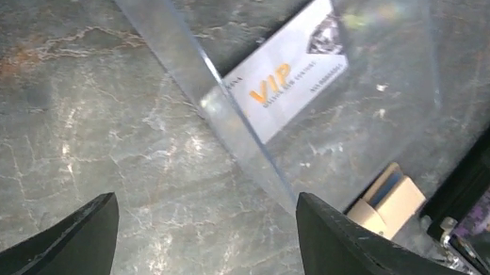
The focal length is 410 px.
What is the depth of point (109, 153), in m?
0.193
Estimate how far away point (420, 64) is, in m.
0.298
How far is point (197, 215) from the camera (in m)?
0.247
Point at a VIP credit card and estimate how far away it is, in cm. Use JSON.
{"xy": [289, 70], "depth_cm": 22.6}
